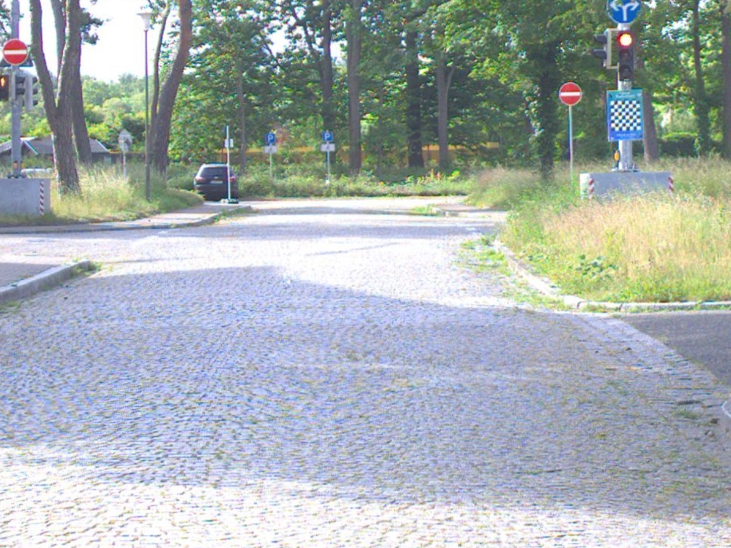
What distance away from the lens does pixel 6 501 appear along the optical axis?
1219 cm

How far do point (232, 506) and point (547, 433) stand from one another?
3682 mm

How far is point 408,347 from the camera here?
826 inches

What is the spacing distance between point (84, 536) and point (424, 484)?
7.31 ft

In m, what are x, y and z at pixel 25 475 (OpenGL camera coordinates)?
(-1.64, -0.96, -13.18)

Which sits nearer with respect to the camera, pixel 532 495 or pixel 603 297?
pixel 532 495

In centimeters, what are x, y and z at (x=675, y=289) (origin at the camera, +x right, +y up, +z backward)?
(311, -16, -2748)

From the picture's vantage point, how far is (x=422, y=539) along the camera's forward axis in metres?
10.9

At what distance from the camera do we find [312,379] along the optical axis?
1829cm

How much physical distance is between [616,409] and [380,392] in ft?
5.37

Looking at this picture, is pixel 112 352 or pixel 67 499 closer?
pixel 67 499

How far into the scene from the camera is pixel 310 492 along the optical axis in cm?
1225

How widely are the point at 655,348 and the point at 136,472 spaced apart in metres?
9.18

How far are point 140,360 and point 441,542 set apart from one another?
9663 millimetres

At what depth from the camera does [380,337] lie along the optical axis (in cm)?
2233

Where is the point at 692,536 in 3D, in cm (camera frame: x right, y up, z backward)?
(134, -107, -1120)

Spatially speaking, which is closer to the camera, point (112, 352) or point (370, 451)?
point (370, 451)

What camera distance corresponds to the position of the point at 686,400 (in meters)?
17.2

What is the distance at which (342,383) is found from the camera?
1794 centimetres

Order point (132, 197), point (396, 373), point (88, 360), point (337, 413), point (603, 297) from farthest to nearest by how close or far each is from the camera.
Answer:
point (132, 197) > point (603, 297) > point (88, 360) > point (396, 373) > point (337, 413)

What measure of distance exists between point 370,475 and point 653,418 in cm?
340

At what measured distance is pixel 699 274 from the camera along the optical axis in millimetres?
27988

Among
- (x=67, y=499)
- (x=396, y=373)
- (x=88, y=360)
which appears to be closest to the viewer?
(x=67, y=499)
